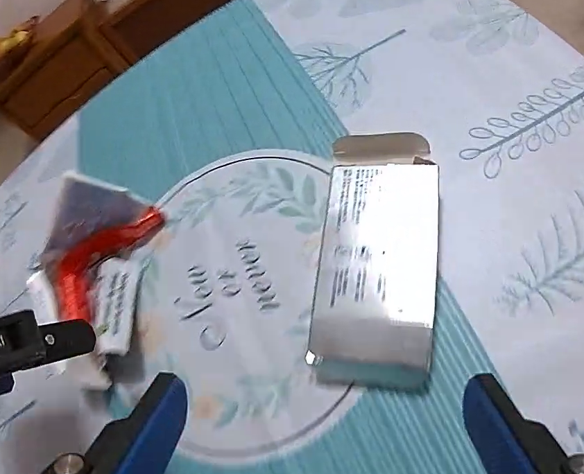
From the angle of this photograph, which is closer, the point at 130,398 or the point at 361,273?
the point at 361,273

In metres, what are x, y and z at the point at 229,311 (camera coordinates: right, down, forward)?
(-0.037, 0.044, 0.248)

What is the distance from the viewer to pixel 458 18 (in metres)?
0.283

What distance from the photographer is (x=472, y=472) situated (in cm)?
16.4

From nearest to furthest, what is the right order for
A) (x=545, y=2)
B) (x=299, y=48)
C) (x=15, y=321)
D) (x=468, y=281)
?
(x=15, y=321) → (x=468, y=281) → (x=299, y=48) → (x=545, y=2)

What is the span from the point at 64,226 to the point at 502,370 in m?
0.290

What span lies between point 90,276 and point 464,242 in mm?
250

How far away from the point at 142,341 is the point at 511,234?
236mm

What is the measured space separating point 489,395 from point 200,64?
0.370 metres

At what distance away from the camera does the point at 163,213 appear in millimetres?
302

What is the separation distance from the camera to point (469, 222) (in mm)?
216

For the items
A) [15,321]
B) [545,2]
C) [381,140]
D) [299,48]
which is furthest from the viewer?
[545,2]

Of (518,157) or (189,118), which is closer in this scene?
(518,157)

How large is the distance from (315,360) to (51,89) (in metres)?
1.553

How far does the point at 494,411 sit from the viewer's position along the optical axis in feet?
0.290

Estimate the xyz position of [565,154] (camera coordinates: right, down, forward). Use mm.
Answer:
(160, -52, 209)

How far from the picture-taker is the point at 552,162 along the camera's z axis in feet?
0.690

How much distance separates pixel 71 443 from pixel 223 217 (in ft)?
0.663

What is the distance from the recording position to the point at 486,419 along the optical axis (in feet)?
0.299

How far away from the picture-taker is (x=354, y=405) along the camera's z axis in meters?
0.200

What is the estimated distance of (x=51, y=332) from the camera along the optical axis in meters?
0.194

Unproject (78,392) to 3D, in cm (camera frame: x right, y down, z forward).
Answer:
(-16.0, 11.1, 27.0)

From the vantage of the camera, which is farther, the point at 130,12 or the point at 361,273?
the point at 130,12
